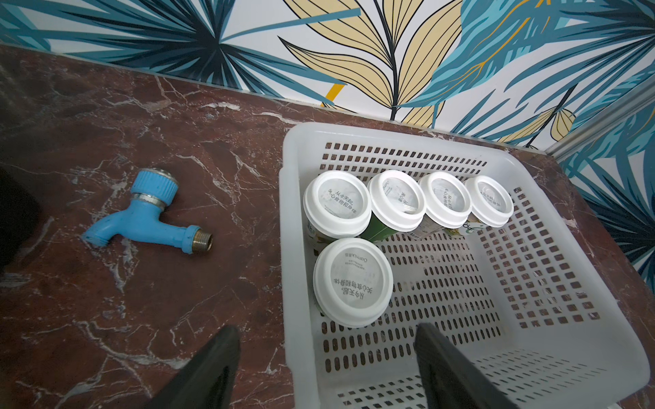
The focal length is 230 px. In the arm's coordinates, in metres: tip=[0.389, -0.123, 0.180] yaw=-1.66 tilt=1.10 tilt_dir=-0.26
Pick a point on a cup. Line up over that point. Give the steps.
Cup: at (353, 277)
Spot straight below the gripper: (296, 345)
Error right in the picture ≈ 0.053 m
Error up in the picture ≈ 0.053 m
Picture right, in the arm's axes = (cos(yaw), sin(yaw)) = (cos(-1.66), sin(-1.66)) = (-0.089, -0.996)
Picture up, in the arm's axes = (-sin(yaw), cos(yaw)) = (0.996, -0.089)
Move = error right × picture right + error up × picture up = 0.053 × (-0.089, -0.996) + 0.053 × (0.996, -0.089) = (0.048, -0.058) m
New position = tip + move = (0.389, -0.123) + (0.048, -0.058) = (0.437, -0.181) m
Length of the move = √(0.048² + (-0.058)²) = 0.075 m
Lined up before the move (within 0.02 m)? 0.075 ≥ 0.02, so no
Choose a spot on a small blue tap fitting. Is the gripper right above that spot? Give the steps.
Small blue tap fitting: at (135, 223)
Spot straight below the gripper: (296, 345)
Error right in the picture ≈ -0.149 m
Error up in the picture ≈ 0.099 m
Picture right, in the arm's axes = (cos(yaw), sin(yaw)) = (cos(-1.66), sin(-1.66)) = (-0.089, -0.996)
Picture up, in the arm's axes = (-sin(yaw), cos(yaw)) = (0.996, -0.089)
Move = error right × picture right + error up × picture up = -0.149 × (-0.089, -0.996) + 0.099 × (0.996, -0.089) = (0.112, 0.140) m
New position = tip + move = (0.389, -0.123) + (0.112, 0.140) = (0.501, 0.017) m
Length of the move = √(0.112² + 0.140²) = 0.179 m
Lined up (within 0.02 m)? 0.179 ≥ 0.02, so no
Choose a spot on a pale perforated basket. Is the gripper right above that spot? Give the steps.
Pale perforated basket: at (510, 290)
Spot straight below the gripper: (296, 345)
Error right in the picture ≈ 0.313 m
Error up in the picture ≈ 0.075 m
Picture right, in the arm's axes = (cos(yaw), sin(yaw)) = (cos(-1.66), sin(-1.66)) = (-0.089, -0.996)
Picture up, in the arm's axes = (-sin(yaw), cos(yaw)) = (0.996, -0.089)
Move = error right × picture right + error up × picture up = 0.313 × (-0.089, -0.996) + 0.075 × (0.996, -0.089) = (0.047, -0.318) m
New position = tip + move = (0.389, -0.123) + (0.047, -0.318) = (0.436, -0.441) m
Length of the move = √(0.047² + (-0.318)²) = 0.321 m
Lined up (within 0.02 m)? 0.321 ≥ 0.02, so no
